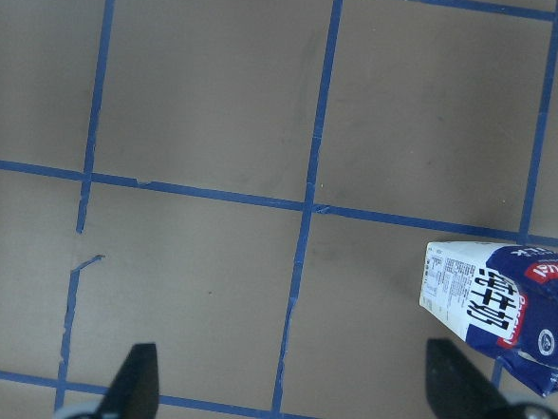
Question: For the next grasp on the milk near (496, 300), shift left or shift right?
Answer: right

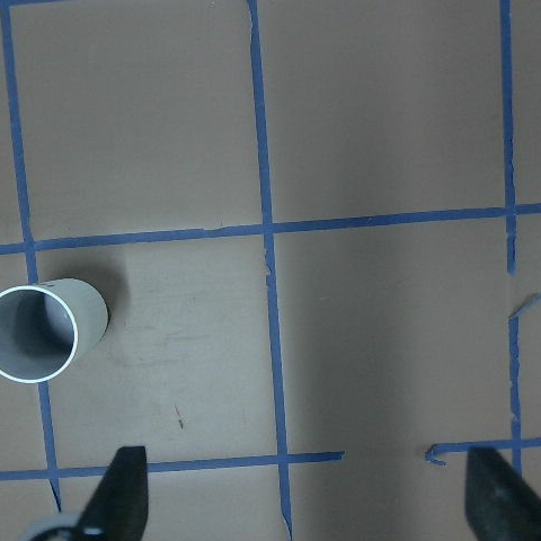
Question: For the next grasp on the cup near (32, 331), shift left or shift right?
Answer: left

